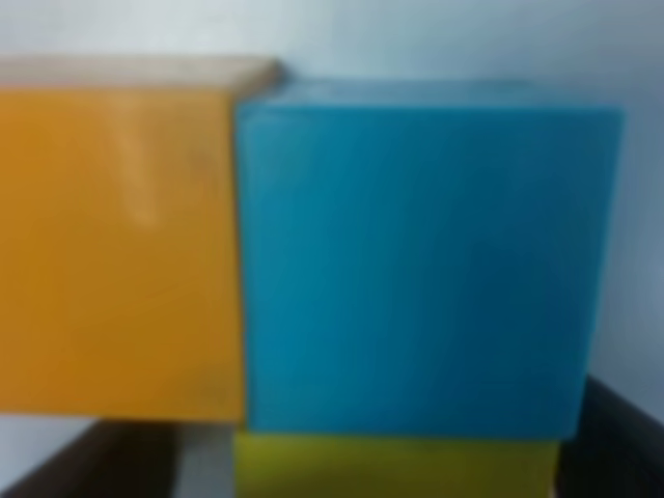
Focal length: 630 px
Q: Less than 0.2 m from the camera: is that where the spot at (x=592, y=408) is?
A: Yes
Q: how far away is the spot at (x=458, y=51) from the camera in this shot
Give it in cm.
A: Somewhere near 10 cm.
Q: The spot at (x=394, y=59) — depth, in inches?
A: Estimated at 4 in.
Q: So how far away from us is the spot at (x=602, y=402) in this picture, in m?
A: 0.10 m or so.
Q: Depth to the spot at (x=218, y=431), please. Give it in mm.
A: The spot at (x=218, y=431) sits about 123 mm away.
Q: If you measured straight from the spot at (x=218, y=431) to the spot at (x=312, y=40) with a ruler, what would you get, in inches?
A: About 3 in, straight-line.
